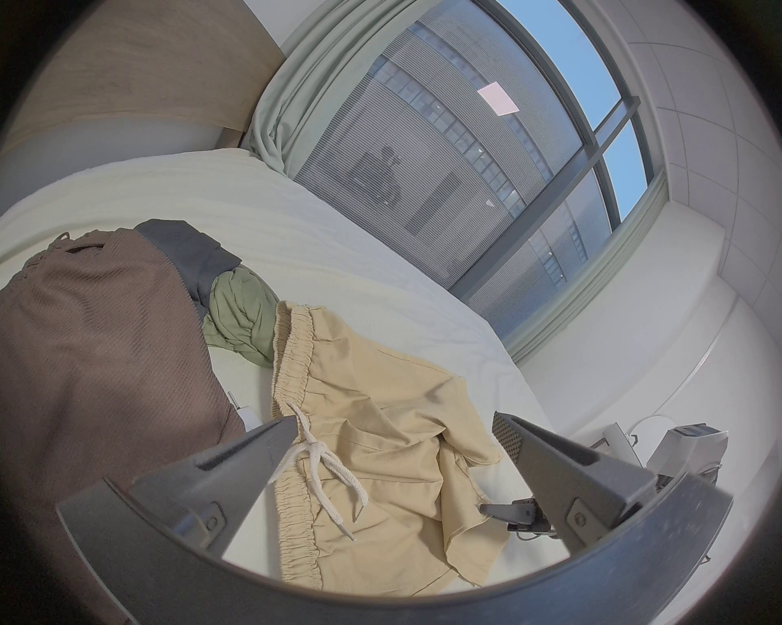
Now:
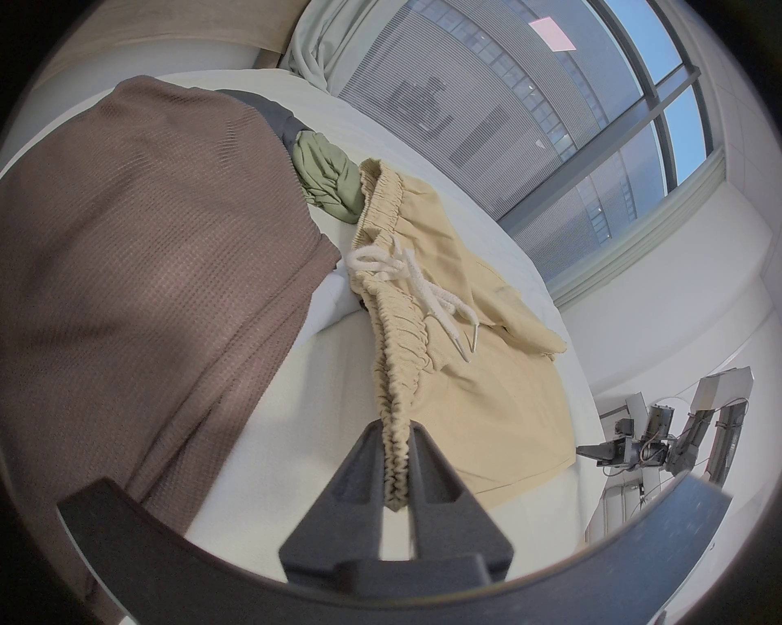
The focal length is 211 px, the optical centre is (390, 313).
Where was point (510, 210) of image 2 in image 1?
[467, 272]
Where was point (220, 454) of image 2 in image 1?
out of view
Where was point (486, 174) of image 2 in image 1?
[440, 240]
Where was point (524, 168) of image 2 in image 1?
[476, 231]
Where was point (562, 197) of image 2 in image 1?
[514, 254]
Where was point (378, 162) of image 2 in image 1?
[290, 312]
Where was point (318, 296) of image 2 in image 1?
hidden
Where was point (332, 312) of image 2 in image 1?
hidden
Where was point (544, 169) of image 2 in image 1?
[495, 229]
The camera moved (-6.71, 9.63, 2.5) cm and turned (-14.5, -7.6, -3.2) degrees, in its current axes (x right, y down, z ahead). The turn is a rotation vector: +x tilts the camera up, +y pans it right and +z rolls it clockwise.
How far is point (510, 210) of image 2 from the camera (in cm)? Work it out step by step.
In image 1: (467, 272)
Lens distortion: too large to triangulate
Estimated depth: about 127.5 cm
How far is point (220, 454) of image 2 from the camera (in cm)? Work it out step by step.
In image 1: out of view, so can't triangulate
Estimated depth: about 6.4 cm
